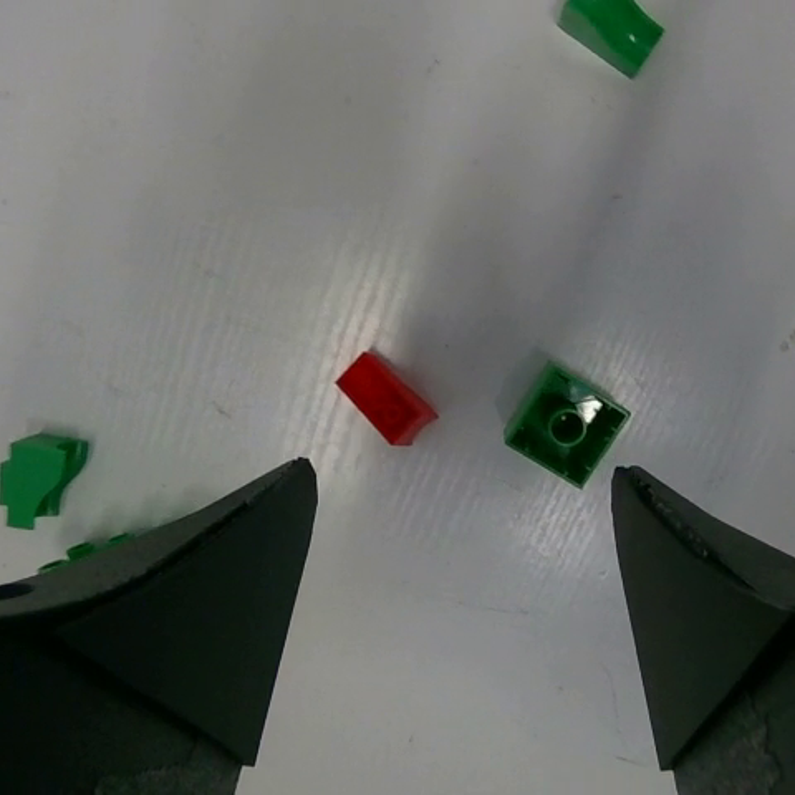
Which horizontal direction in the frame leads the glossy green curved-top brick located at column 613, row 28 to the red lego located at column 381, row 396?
left

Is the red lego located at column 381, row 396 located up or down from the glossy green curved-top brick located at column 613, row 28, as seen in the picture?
down

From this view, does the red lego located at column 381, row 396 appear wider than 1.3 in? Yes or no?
no

